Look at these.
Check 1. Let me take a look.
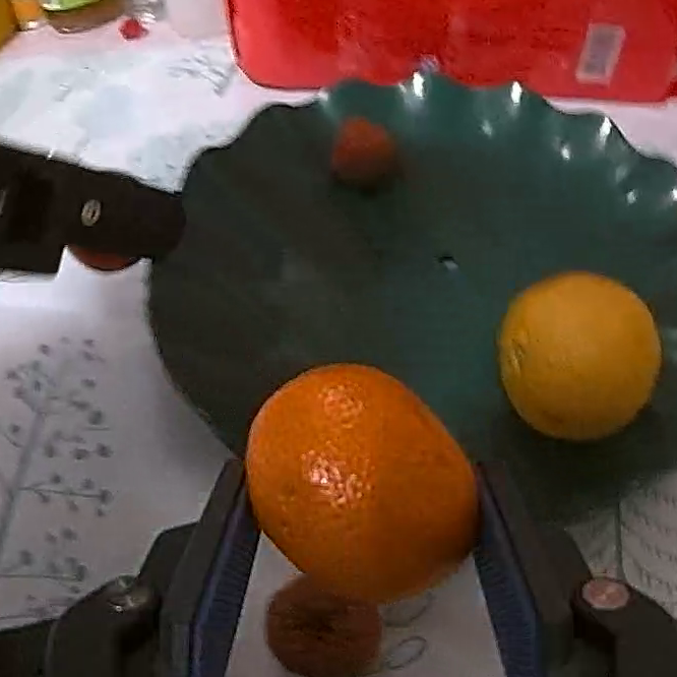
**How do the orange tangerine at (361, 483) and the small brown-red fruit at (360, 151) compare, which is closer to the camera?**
The orange tangerine

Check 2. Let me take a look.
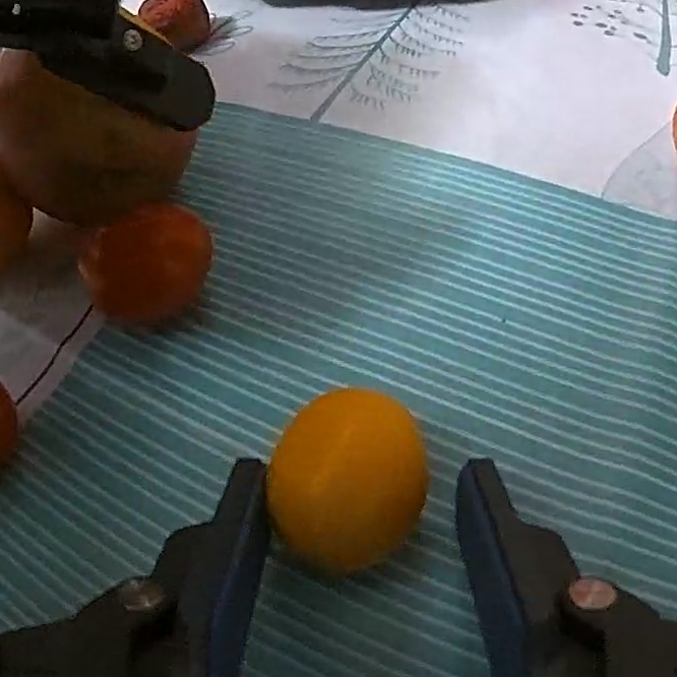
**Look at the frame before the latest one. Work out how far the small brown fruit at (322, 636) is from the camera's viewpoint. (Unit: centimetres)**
14.4 cm

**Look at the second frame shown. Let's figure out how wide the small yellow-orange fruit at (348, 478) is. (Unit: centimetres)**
3.0 cm

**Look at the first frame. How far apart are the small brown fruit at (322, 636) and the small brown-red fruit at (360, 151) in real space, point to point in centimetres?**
20.1 cm

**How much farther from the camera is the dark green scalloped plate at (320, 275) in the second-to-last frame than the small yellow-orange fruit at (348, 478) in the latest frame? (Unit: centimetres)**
14.6 cm

